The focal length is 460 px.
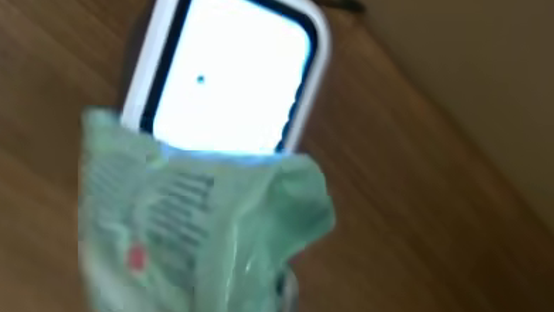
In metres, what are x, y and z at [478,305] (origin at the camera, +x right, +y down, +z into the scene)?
(0.169, 0.128, 0.414)

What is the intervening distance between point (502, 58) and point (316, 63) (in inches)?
6.85

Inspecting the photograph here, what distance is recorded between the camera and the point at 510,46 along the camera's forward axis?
330 mm

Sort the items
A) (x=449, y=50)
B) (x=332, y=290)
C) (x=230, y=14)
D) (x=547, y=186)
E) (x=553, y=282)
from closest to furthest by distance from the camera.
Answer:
(x=230, y=14) < (x=332, y=290) < (x=449, y=50) < (x=547, y=186) < (x=553, y=282)

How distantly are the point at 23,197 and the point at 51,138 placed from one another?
1.38 inches

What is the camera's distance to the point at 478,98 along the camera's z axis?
38.2cm

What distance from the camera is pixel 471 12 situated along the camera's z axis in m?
0.32

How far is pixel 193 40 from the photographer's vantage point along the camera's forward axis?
19.8 cm

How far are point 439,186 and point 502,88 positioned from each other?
8.8cm

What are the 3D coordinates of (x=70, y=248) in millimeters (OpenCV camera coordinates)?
(-112, 50, 234)

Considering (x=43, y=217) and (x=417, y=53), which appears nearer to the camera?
(x=43, y=217)

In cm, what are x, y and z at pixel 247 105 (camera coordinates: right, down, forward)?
(-1.5, -2.3, 21.6)

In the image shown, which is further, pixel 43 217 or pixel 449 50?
pixel 449 50

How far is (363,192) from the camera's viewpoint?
354mm

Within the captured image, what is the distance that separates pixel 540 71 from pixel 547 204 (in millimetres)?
167

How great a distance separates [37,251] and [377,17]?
0.939 ft

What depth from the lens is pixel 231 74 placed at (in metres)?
0.21

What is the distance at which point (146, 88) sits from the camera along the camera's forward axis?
0.19 m

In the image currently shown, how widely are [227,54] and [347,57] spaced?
6.73 inches

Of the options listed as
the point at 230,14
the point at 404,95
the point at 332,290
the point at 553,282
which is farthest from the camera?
the point at 553,282

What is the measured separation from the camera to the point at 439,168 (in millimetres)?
403

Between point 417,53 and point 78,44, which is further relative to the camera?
point 417,53

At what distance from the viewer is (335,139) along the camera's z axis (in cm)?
34.4
